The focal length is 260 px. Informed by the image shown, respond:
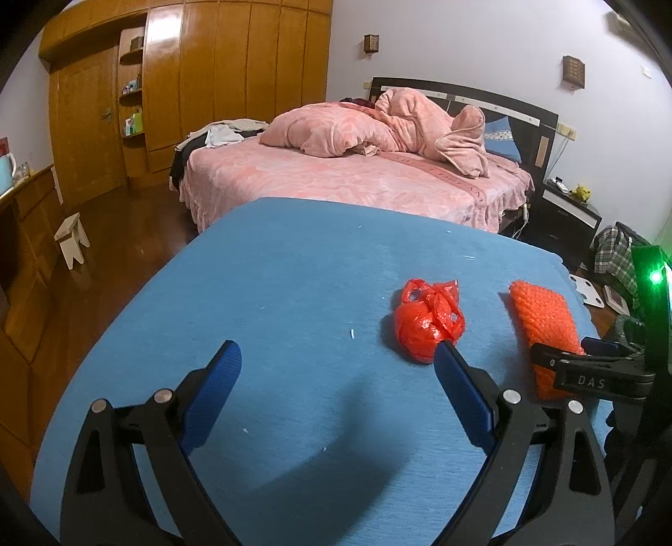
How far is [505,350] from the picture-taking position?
0.643 ft

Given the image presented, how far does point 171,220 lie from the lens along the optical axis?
1568mm

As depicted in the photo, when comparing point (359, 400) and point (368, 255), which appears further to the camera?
point (368, 255)

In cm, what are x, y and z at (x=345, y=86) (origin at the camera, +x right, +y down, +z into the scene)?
(9.9, -237.9, 261.4)

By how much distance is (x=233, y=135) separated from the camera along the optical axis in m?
1.174

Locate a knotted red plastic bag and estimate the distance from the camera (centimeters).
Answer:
[428, 321], 17.6 centimeters

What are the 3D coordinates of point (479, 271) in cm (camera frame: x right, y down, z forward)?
(17.8, -0.5, 29.2)

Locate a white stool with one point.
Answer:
[71,239]

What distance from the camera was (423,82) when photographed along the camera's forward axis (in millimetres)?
1866

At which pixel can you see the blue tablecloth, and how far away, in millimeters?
[293,273], 269 millimeters

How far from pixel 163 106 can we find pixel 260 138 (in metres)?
1.832

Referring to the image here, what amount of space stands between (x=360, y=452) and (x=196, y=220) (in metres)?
1.250

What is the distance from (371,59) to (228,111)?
68.32 inches

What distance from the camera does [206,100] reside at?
79.07 inches

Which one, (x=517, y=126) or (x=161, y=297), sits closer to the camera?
(x=161, y=297)

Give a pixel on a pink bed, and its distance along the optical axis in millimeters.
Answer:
(357, 177), 701 millimeters

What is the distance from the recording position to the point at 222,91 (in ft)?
6.772

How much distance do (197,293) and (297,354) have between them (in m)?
0.127

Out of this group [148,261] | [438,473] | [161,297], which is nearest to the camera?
[438,473]

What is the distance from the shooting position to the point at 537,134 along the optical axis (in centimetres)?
130.5

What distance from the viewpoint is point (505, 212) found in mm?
1105
